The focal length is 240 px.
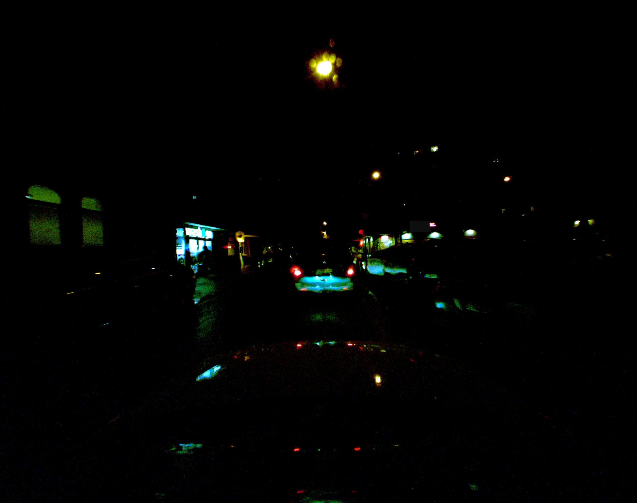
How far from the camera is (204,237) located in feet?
51.8

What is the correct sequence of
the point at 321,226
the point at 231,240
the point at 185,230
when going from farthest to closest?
the point at 231,240
the point at 185,230
the point at 321,226

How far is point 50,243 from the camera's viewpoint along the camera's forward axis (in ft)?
24.1

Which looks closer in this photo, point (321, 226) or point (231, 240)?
point (321, 226)

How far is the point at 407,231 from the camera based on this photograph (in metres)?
38.4

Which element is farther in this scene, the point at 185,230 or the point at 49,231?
the point at 185,230

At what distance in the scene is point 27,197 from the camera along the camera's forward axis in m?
6.49

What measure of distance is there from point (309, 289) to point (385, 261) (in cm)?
371

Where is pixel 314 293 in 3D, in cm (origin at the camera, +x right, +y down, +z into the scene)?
(-24, 126, 702)

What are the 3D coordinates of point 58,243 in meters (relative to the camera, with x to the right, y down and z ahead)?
(-8.41, -0.21, 7.57)

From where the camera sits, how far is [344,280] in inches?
276

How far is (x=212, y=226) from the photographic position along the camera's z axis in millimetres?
14487

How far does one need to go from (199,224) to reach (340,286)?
991 cm

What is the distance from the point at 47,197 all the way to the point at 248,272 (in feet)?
33.8

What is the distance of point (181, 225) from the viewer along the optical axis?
12934 millimetres

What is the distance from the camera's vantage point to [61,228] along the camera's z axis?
763 centimetres

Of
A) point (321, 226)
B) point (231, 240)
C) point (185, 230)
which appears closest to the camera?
point (321, 226)

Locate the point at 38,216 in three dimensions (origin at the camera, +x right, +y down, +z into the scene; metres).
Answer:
(-8.42, -0.97, 7.05)

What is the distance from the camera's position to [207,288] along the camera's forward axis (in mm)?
9915

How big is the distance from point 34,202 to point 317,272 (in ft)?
27.8

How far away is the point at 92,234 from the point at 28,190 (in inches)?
91.8

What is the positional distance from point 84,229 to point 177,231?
4.79m
